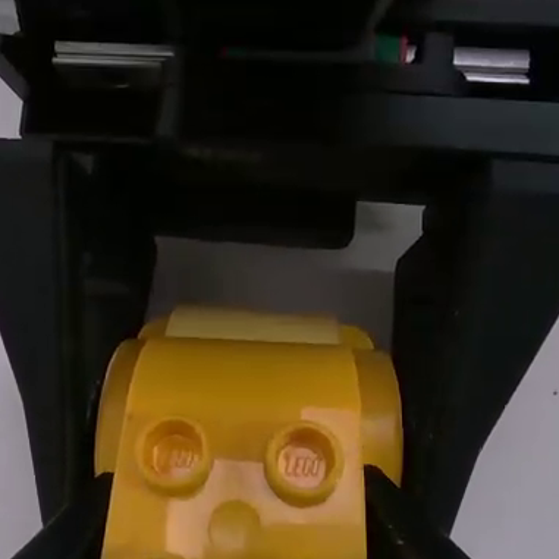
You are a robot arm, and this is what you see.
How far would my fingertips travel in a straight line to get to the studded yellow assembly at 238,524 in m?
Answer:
About 0.017 m from the studded yellow assembly at 238,524.
